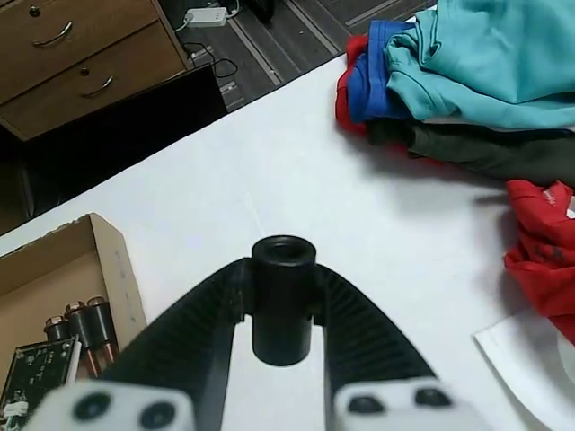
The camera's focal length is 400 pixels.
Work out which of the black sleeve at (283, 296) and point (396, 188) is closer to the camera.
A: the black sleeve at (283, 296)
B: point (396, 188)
A: the black sleeve at (283, 296)
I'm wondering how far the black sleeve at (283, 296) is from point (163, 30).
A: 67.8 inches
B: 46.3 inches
B: 46.3 inches
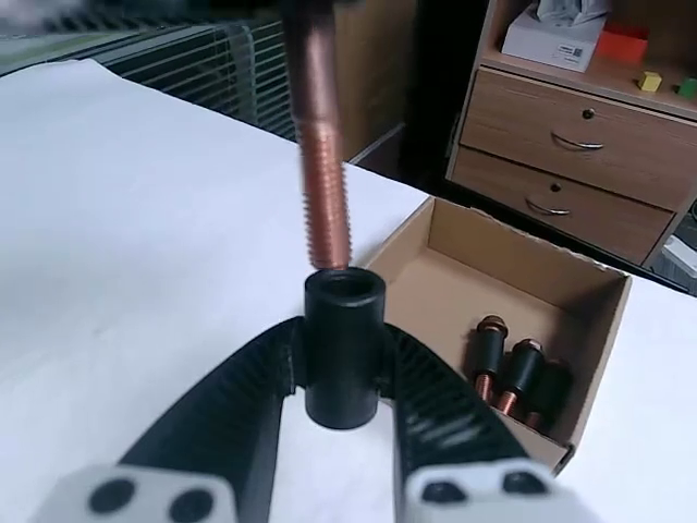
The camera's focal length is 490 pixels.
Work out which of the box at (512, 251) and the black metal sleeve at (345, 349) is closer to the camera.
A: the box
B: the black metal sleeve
B: the black metal sleeve
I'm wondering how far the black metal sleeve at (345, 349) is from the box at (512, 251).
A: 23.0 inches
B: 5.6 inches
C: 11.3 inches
C: 11.3 inches
